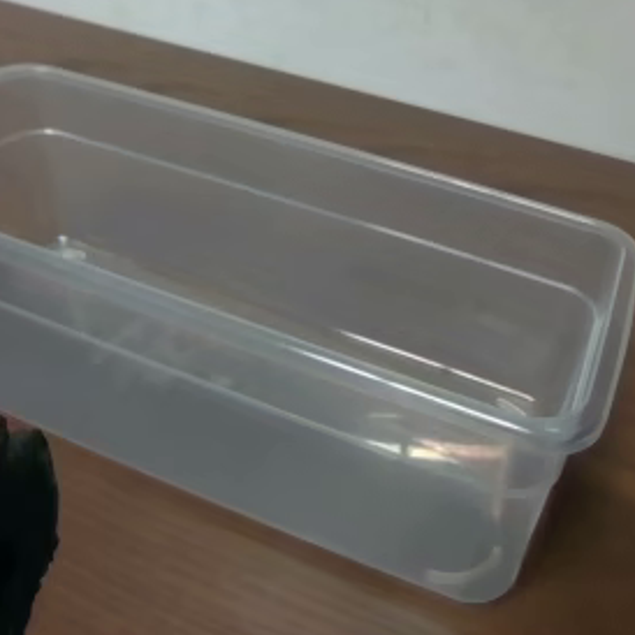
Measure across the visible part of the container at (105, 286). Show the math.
True size ≈ 15.7 cm
Edges: (137, 468), (240, 119)
Size in the image = √((240 − 137)² + (468 − 119)²) = 364 px
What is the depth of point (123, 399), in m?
0.280
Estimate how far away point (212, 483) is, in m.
0.281
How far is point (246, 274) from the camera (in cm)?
38.3
